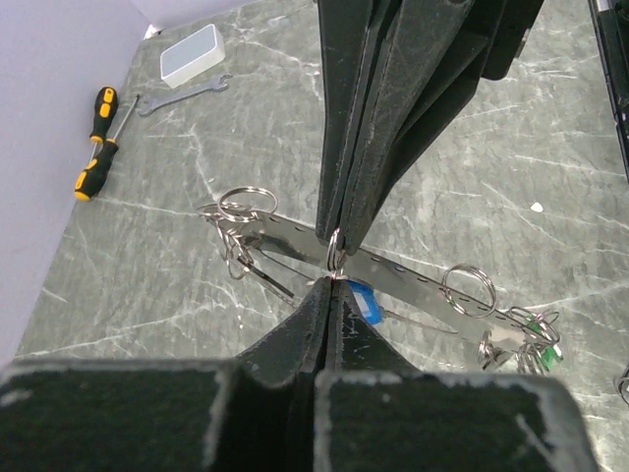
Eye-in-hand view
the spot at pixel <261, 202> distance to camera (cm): 50
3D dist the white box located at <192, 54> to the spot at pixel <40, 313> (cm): 43
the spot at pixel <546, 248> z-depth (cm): 34
